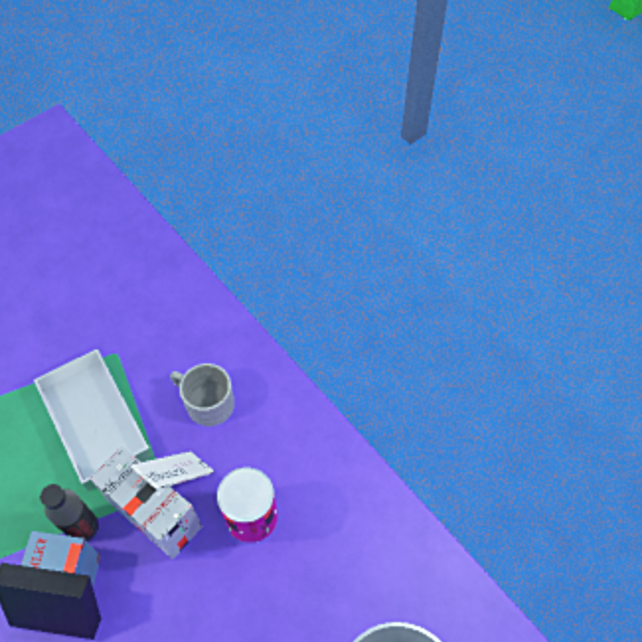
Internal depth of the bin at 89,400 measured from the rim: 32mm
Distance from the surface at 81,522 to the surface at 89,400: 224mm
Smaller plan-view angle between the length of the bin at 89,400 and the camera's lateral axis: 59°
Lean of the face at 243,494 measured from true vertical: 90°
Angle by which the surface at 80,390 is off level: 0°
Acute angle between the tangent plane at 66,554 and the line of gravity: 89°
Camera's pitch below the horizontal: 59°
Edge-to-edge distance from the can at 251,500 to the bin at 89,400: 140mm
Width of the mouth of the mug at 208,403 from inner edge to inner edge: 69mm
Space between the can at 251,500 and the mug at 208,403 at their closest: 116mm
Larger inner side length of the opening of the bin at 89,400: 185mm
